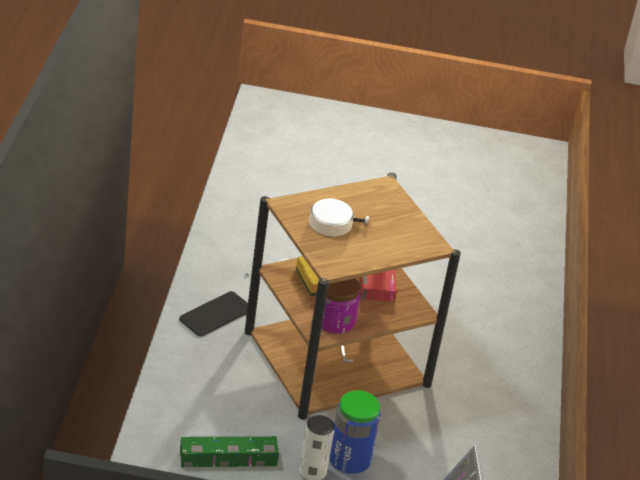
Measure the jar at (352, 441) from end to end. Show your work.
Real span ≈ 16.6 cm
Edges: (346, 472), (362, 391)
Span in pixels = sqrt((362 - 346)^2 + (472 - 391)^2) = 83 px
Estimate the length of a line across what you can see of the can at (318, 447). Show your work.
Real span ≈ 5.3 cm
Edges: (303, 445), (330, 450)
Span in pixels = sqrt((330 - 303)^2 + (450 - 445)^2) = 27 px
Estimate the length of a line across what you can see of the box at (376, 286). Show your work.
Real span ≈ 7.2 cm
Edges: (361, 286), (396, 286)
Span in pixels = 396 - 361 = 35 px
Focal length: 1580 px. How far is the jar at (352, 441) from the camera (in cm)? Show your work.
Distance from the camera = focal length * real span / span in pixels = 1580 * 16.6 / 83 = 316.0 cm
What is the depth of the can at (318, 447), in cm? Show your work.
Distance from the camera = focal length * real span / span in pixels = 1580 * 5.3 / 27 = 310.1 cm
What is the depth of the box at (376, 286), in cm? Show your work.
Distance from the camera = focal length * real span / span in pixels = 1580 * 7.2 / 35 = 325.0 cm
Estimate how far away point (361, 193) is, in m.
3.222
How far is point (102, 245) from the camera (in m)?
4.192
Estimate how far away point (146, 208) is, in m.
4.827
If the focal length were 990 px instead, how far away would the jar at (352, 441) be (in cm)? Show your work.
Distance from the camera = focal length * real span / span in pixels = 990 * 16.6 / 83 = 198.0 cm
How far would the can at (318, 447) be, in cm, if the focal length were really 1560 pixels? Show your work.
Distance from the camera = focal length * real span / span in pixels = 1560 * 5.3 / 27 = 306.2 cm
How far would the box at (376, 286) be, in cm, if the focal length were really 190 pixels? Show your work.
Distance from the camera = focal length * real span / span in pixels = 190 * 7.2 / 35 = 39.1 cm
